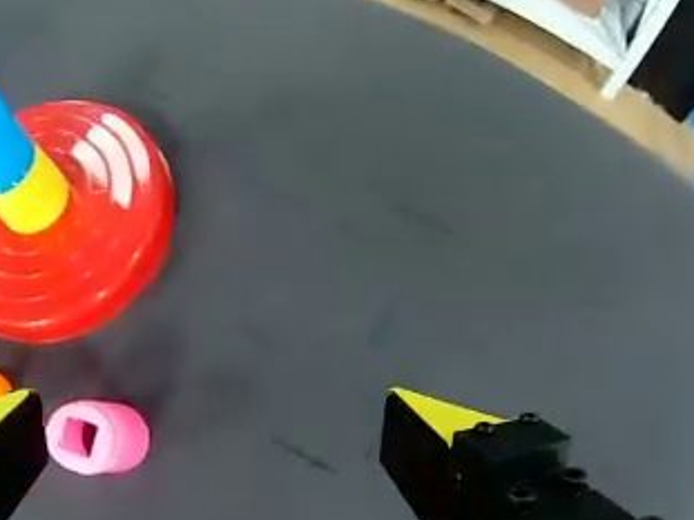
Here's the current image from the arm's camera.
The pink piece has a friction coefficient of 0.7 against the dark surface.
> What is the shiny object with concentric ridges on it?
A round red plastic base
> Camera distance of the surface at (184, 54)?
The estimated depth of the surface at (184, 54) from the camera is 327 mm.
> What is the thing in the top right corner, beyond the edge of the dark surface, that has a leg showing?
Part of a white piece of furniture
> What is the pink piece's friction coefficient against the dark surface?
0.7
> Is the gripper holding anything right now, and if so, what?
No, it isn't holding anything
> How far is the surface at (518, 369) beyond the surface at (21, 155) as seen from the camera?
With the surface at (21, 155) set to zero depth, the surface at (518, 369) sits at 76 mm.
> Depth to the pink cylinder seen at (97, 438), please.
In this image, the depth of the pink cylinder seen at (97, 438) is roughly 176 mm.
> Depth comparison between the surface at (83, 273) and the surface at (518, 228): which is farther?
Measured from the camera, the farther of the surface at (83, 273) and the surface at (518, 228) is the surface at (518, 228).
